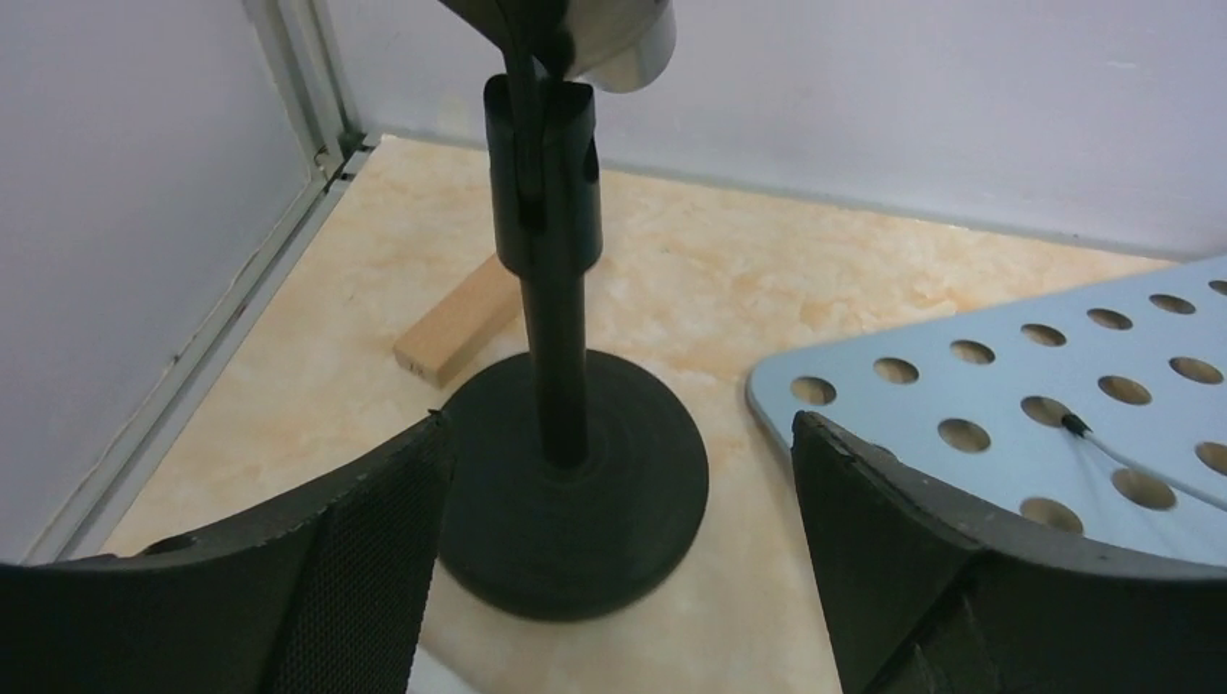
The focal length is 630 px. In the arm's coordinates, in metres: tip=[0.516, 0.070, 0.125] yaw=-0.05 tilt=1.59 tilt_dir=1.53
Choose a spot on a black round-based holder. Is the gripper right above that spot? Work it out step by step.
Black round-based holder: pixel (576, 499)
Where the gripper would land: (604, 573)
Error right in the picture ≈ -0.011 m
Error up in the picture ≈ 0.025 m
Picture right, in the arm's axes = (cos(yaw), sin(yaw)) = (cos(-0.05), sin(-0.05)) = (0.999, -0.050)
Picture up, in the arm's axes = (-sin(yaw), cos(yaw)) = (0.050, 0.999)
Move = error right · picture right + error up · picture up = -0.011 · (0.999, -0.050) + 0.025 · (0.050, 0.999) = (-0.010, 0.026) m
New position = tip + move = (0.516, 0.070) + (-0.010, 0.026) = (0.506, 0.096) m
Length of the move = √((-0.010)² + 0.026²) = 0.028 m
Lined up (within 0.02 m)? 0.028 ≥ 0.02, so no
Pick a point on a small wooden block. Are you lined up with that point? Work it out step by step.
Small wooden block: pixel (457, 326)
Where the gripper would land: (604, 573)
Error right in the picture ≈ -0.070 m
Error up in the picture ≈ 0.110 m
Picture right, in the arm's axes = (cos(yaw), sin(yaw)) = (cos(-0.05), sin(-0.05)) = (0.999, -0.050)
Picture up, in the arm's axes = (-sin(yaw), cos(yaw)) = (0.050, 0.999)
Move = error right · picture right + error up · picture up = -0.070 · (0.999, -0.050) + 0.110 · (0.050, 0.999) = (-0.064, 0.113) m
New position = tip + move = (0.516, 0.070) + (-0.064, 0.113) = (0.452, 0.183) m
Length of the move = √((-0.064)² + 0.113²) = 0.130 m
Lined up (within 0.02 m)? 0.130 ≥ 0.02, so no
